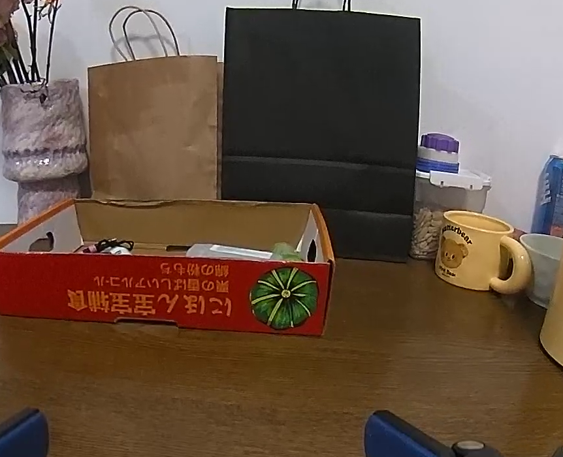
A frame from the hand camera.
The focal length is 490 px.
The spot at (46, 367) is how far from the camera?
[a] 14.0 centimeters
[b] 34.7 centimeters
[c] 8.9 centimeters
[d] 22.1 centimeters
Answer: [b]
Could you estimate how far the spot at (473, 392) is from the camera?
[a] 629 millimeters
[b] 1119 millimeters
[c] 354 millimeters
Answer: [c]
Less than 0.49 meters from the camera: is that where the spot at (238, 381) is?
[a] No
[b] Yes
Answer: [b]
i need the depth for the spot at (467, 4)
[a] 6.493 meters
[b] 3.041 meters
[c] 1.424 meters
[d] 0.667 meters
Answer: [d]
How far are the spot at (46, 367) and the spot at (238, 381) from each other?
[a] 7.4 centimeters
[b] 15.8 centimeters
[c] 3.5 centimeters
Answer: [b]
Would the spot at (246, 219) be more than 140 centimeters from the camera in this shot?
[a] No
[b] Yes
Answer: [a]
